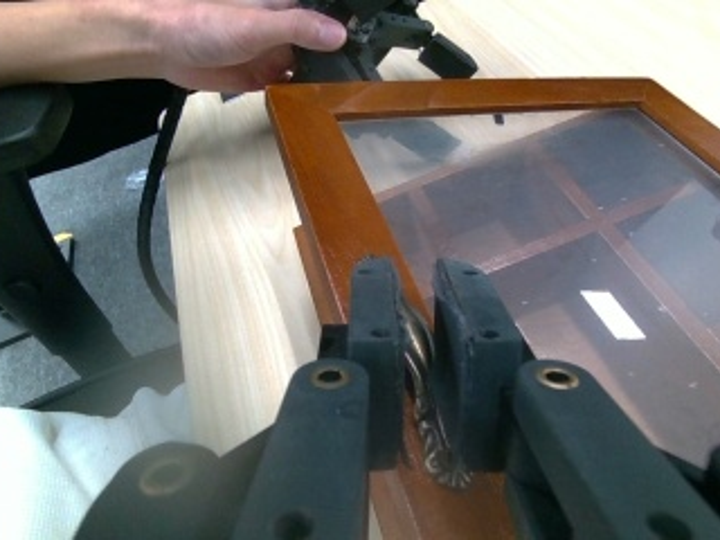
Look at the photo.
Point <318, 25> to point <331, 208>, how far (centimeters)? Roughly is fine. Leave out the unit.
16
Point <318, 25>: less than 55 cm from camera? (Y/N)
Y
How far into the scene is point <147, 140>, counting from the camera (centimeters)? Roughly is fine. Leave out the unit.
173
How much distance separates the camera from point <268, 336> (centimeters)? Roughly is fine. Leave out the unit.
28
